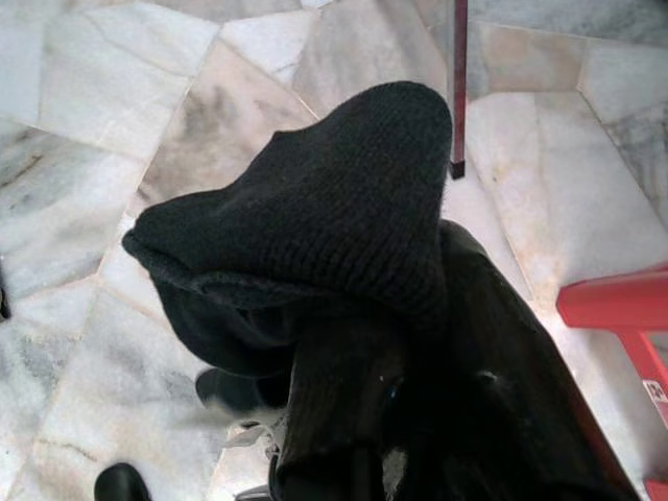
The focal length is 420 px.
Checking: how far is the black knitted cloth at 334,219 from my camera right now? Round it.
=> Relative to the camera, the black knitted cloth at 334,219 sits at a depth of 6 centimetres.
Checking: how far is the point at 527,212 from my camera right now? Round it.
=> Relative to the camera, the point at 527,212 sits at a depth of 73 centimetres.
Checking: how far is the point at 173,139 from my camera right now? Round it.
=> Relative to the camera, the point at 173,139 sits at a depth of 76 centimetres.
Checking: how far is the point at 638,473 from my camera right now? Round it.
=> Relative to the camera, the point at 638,473 sits at a depth of 63 centimetres.
